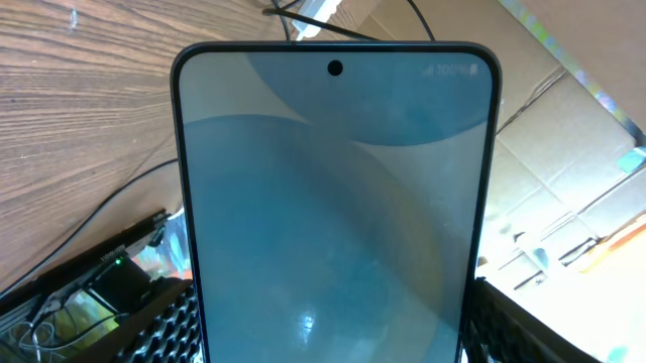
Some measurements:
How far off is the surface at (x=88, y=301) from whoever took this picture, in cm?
46.6
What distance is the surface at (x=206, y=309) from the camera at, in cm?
9.2
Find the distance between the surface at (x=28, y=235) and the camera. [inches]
12.4
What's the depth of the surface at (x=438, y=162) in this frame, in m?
0.080
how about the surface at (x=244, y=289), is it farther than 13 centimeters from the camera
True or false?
false
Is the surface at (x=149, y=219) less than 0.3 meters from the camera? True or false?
false
